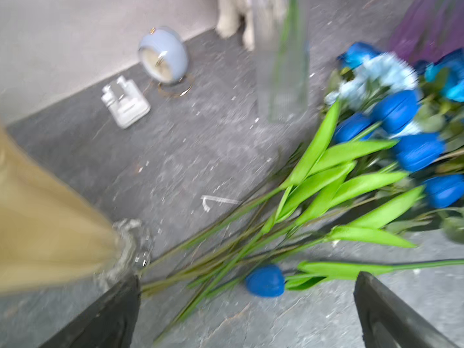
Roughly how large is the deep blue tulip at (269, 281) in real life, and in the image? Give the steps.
Actual span ~ 4.4 cm
Endpoints: (246, 286), (284, 278)
Apparent span = sqrt((284 - 246)**2 + (286 - 278)**2) = 39 px
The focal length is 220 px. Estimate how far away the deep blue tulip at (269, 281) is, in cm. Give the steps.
Depth = focal length * actual span / apparent span = 220 * 4.4 / 39 = 24.8 cm
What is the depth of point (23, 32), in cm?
41.8
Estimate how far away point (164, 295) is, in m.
0.284
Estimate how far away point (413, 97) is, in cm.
20.8
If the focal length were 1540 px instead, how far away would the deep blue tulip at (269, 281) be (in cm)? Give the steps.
Depth = focal length * actual span / apparent span = 1540 * 4.4 / 39 = 173.7 cm
